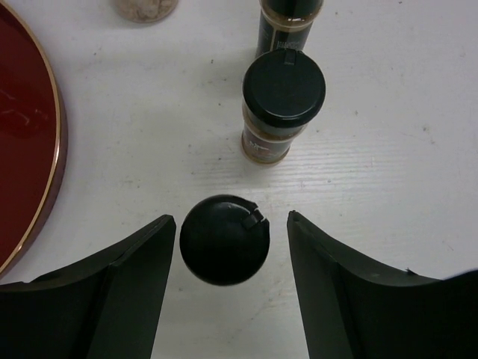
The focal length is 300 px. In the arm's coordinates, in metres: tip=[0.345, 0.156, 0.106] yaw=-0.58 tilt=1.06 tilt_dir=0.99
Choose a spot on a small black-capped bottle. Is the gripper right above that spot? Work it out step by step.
Small black-capped bottle: pixel (225, 242)
Going straight down, the gripper lands at: (230, 220)
Gap right in the picture ≈ -0.001 m
Gap up in the picture ≈ -0.011 m
Picture right, in the arm's axes = (cos(yaw), sin(yaw)) = (cos(-0.58), sin(-0.58)) = (0.836, -0.548)
Picture up, in the arm's axes = (-sin(yaw), cos(yaw)) = (0.548, 0.836)
Move = gap right × picture right + gap up × picture up = -0.001 × (0.836, -0.548) + (-0.011) × (0.548, 0.836) = (-0.007, -0.009) m
Target = tip + move = (0.345, 0.156) + (-0.007, -0.009) = (0.338, 0.147) m
Length of the move = √((-0.007)² + (-0.009)²) = 0.011 m
Lined up (within 0.02 m)? 0.011 < 0.02, so yes
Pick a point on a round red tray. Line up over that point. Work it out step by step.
Round red tray: pixel (37, 149)
Going straight down, the gripper lands at: (230, 220)
Gap right in the picture ≈ -0.159 m
Gap up in the picture ≈ 0.064 m
Picture right, in the arm's axes = (cos(yaw), sin(yaw)) = (cos(-0.58), sin(-0.58)) = (0.836, -0.548)
Picture up, in the arm's axes = (-sin(yaw), cos(yaw)) = (0.548, 0.836)
Move = gap right × picture right + gap up × picture up = -0.159 × (0.836, -0.548) + 0.064 × (0.548, 0.836) = (-0.098, 0.141) m
Target = tip + move = (0.345, 0.156) + (-0.098, 0.141) = (0.247, 0.297) m
Length of the move = √((-0.098)² + 0.141²) = 0.172 m
Lined up to begin with (within 0.02 m)? 0.172 ≥ 0.02, so no
